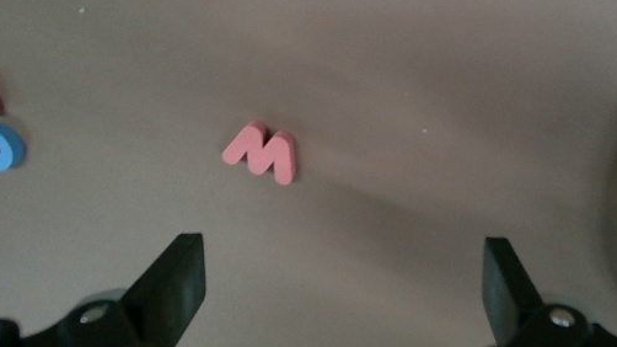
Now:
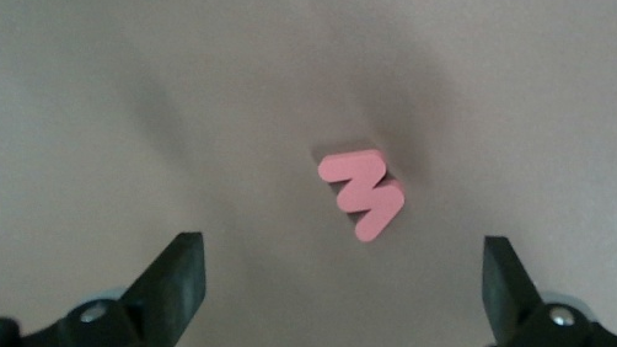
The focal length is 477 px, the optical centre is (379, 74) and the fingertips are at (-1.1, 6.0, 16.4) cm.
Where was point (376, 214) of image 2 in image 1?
[279, 162]
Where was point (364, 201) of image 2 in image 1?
[266, 158]
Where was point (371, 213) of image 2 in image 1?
[276, 163]
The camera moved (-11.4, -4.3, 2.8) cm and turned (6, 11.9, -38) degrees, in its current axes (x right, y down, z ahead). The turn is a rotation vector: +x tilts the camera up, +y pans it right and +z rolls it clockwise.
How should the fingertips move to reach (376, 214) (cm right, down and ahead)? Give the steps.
Same point in image 1: (279, 162)
Lens distortion: small
Corrected for the turn = (279, 162) rotated by (-6, -11.9, 38) degrees = (119, 97)
Parallax in x = 119 − 376 = -257 px
Pixels from centre = 119 − 379 = -260 px
Depth = (focal length × move right − pixels from centre × move ahead) ÷ parallax = (477 × (-11.4) − (-260) × 2.8) ÷ (-257) = (-5437.8 − (-728)) ÷ (-257) = -4709.8 ÷ (-257) = 18.3 cm
Right of the camera = (x − centre x) × depth ÷ focal length = (376 − 379) × 18.3 ÷ 477 = -0.1 cm
Down from the camera = (y − centre y) × depth ÷ focal length = (214 − 74) × 18.3 ÷ 477 = 5.4 cm
Offset = (right, down, depth) − fingertips = (-0.1, 5.4, 18.3) − (-1.1, 6.0, 16.4) = (1.0, -0.6, 1.9) cm
Is that point where the fingertips would close? no
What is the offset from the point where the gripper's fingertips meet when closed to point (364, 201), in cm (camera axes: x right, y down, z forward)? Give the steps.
Same point in image 1: (266, 158)
Lens distortion: small
Corrected for the turn = (266, 158) rotated by (-6, -11.9, 38) degrees = (110, 85)
Parallax in x = 110 − 364 = -254 px
Pixels from centre = 110 − 379 = -269 px
Depth = (focal length × move right − pixels from centre × move ahead) ÷ parallax = (477 × (-11.4) − (-269) × 2.8) ÷ (-254) = (-5437.8 − (-753.2)) ÷ (-254) = -4684.6 ÷ (-254) = 18.4 cm
Right of the camera = (x − centre x) × depth ÷ focal length = (364 − 379) × 18.4 ÷ 477 = -0.6 cm
Down from the camera = (y − centre y) × depth ÷ focal length = (201 − 74) × 18.4 ÷ 477 = 4.9 cm
Offset = (right, down, depth) − fingertips = (-0.6, 4.9, 18.4) − (-1.1, 6.0, 16.4) = (0.5, -1.1, 2.0) cm
Is that point where the fingertips would close? no
